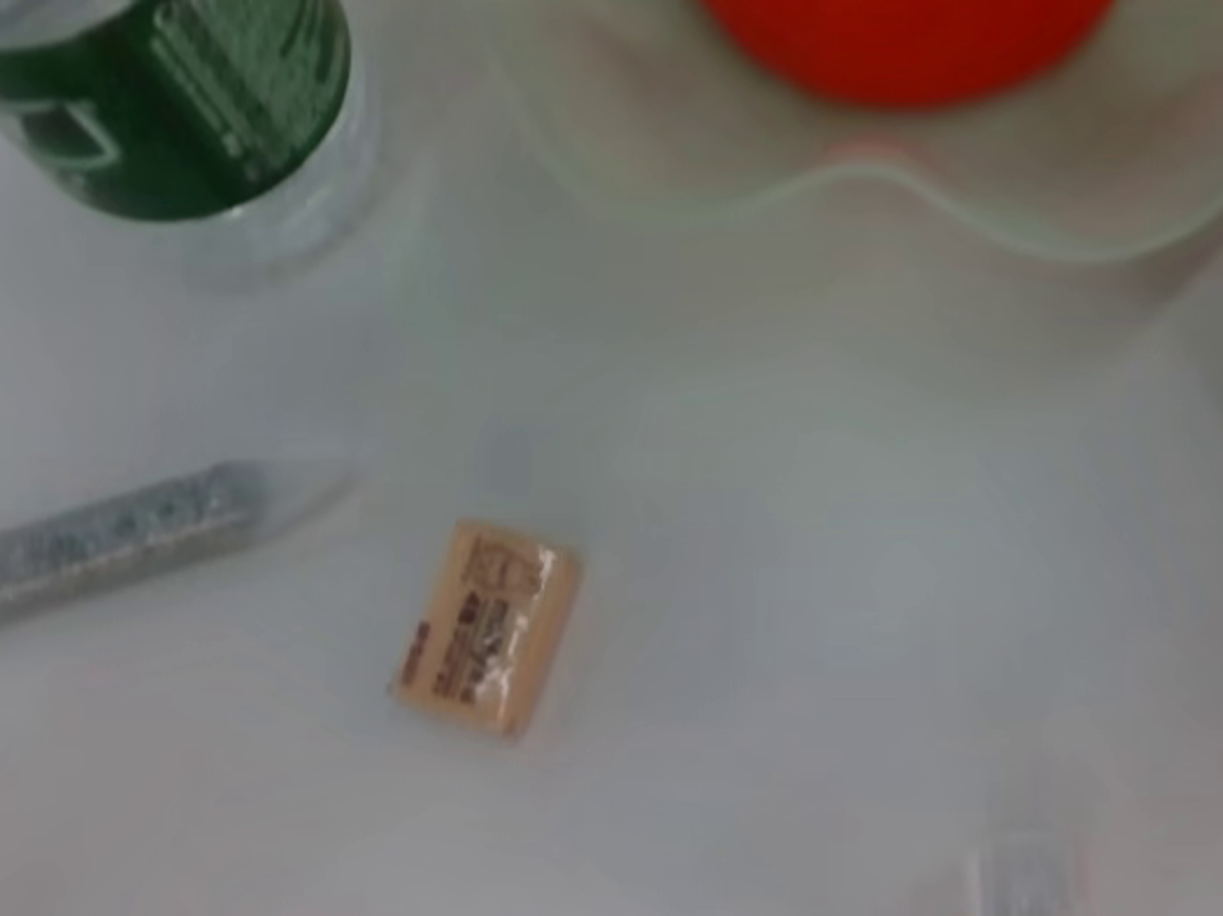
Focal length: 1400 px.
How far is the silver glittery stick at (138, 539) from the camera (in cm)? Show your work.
Physical size: about 1.6 cm
Edges: (124, 494), (150, 578)
Size in the image = sqrt((150 - 124)^2 + (578 - 494)^2) = 88 px
Distance = focal length * physical size / size in the image = 1400 * 1.6 / 88 = 25.5 cm
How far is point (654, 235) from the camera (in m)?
0.266
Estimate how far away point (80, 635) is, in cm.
25.0
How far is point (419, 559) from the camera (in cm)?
25.0
